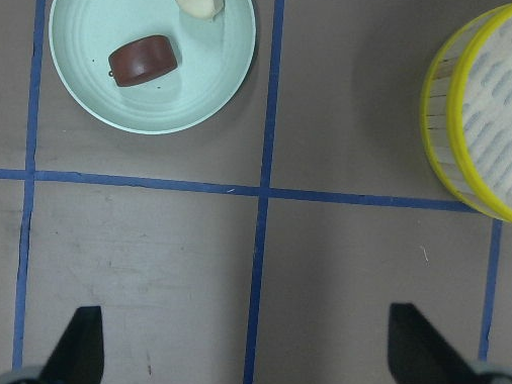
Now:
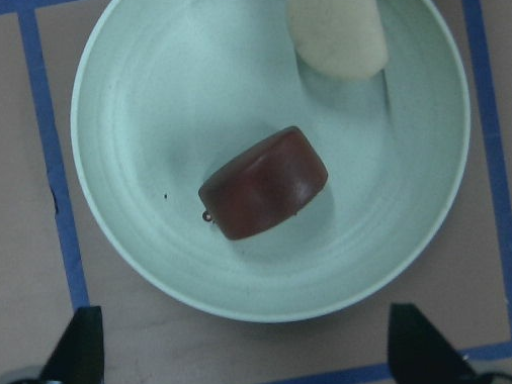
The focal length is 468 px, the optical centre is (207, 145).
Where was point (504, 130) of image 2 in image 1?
[280, 72]
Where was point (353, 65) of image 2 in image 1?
[197, 8]
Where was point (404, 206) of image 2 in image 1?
[215, 95]
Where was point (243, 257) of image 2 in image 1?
[126, 103]
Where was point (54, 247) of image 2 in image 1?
[27, 73]
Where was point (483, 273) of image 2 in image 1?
[252, 145]
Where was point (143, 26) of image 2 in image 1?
out of view
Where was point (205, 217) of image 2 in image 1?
[110, 74]
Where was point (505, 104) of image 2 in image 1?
[284, 58]
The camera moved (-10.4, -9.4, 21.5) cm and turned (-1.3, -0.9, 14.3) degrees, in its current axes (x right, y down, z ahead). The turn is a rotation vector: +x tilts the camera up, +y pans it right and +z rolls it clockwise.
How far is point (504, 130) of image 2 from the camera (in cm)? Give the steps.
Same point in image 1: (280, 72)
Lens distortion: small
Corrected for the turn = (280, 72) rotated by (1.3, 0.9, -14.3) degrees = (266, 44)
Parallax in x = 266 - 504 = -238 px
Pixels from centre = 266 - 207 = 59 px
Depth = (focal length * move right - pixels from centre * move ahead) / parallax = (468 * (-10.4) - 59 * 21.5) / (-238) = (-4867.2 - 1268.5) / (-238) = -6135.7 / (-238) = 25.8 cm
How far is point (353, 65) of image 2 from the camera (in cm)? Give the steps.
Same point in image 1: (197, 8)
Lens distortion: small
Corrected for the turn = (197, 8) rotated by (1.3, 0.9, -14.3) degrees = (169, 2)
Parallax in x = 169 - 353 = -184 px
Pixels from centre = 169 - 207 = -38 px
Depth = (focal length * move right - pixels from centre * move ahead) / parallax = (468 * (-10.4) - (-38) * 21.5) / (-184) = (-4867.2 - (-817)) / (-184) = -4050.2 / (-184) = 22.0 cm
